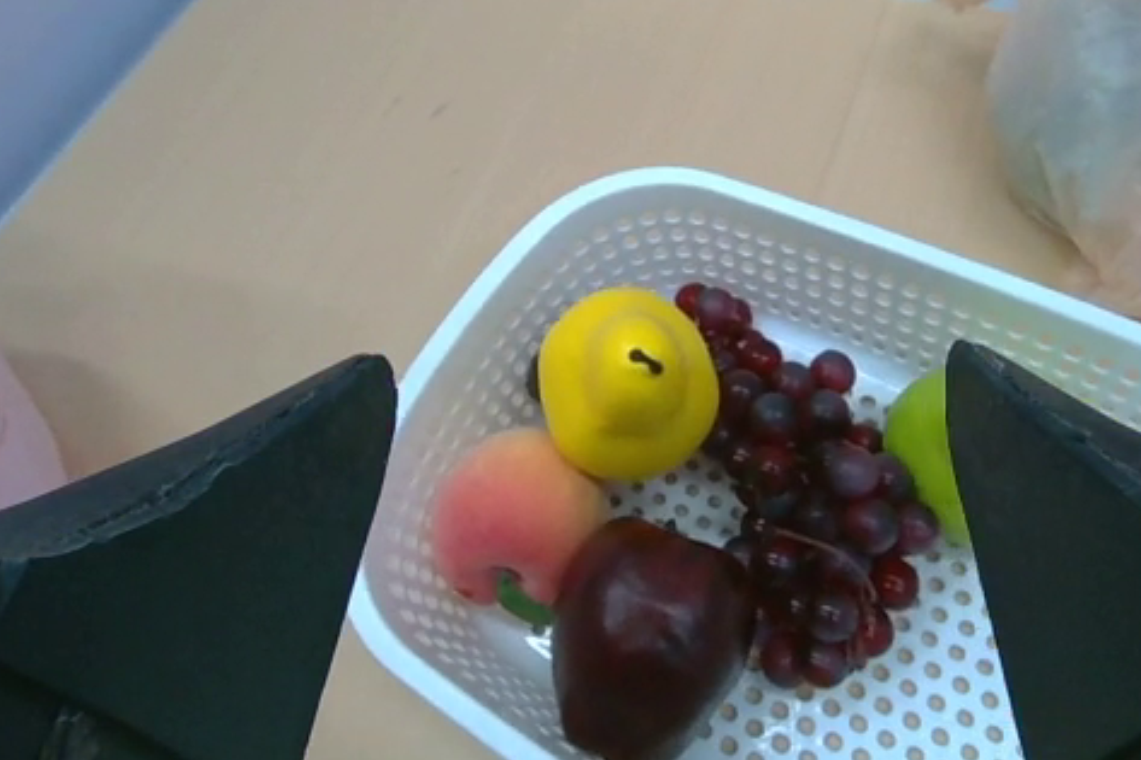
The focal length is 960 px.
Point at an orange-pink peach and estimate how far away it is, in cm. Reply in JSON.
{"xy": [510, 515], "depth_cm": 36.6}
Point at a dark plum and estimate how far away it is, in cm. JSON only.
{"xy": [642, 633], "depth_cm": 32.1}
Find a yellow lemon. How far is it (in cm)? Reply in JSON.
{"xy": [621, 377], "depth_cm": 33.7}
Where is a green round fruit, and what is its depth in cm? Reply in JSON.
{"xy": [915, 449], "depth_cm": 37.2}
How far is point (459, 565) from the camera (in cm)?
37.1
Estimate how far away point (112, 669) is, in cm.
7.9
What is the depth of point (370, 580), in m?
0.350
